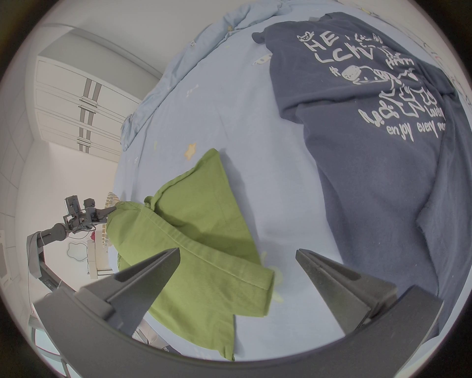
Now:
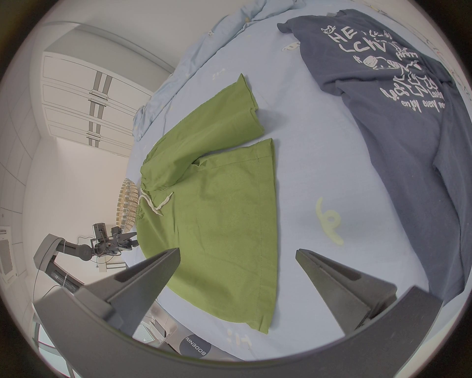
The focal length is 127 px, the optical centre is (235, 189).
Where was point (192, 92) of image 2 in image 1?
[169, 108]
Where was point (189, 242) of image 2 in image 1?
hidden
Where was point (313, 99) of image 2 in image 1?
[271, 129]
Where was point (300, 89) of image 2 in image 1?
[259, 116]
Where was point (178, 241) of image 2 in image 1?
hidden
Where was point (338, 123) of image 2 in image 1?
[294, 162]
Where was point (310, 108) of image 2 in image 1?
[266, 141]
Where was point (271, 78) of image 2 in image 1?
[234, 100]
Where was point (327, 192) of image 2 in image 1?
[270, 245]
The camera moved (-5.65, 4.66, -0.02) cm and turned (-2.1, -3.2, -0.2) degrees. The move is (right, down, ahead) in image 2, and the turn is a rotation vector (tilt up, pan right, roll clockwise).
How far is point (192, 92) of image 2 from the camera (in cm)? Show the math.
In image 1: (169, 108)
Lens distortion: too large to triangulate
Depth by eye: about 38.1 cm
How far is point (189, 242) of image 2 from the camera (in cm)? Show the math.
In image 1: hidden, so can't triangulate
Depth by eye: about 22.8 cm
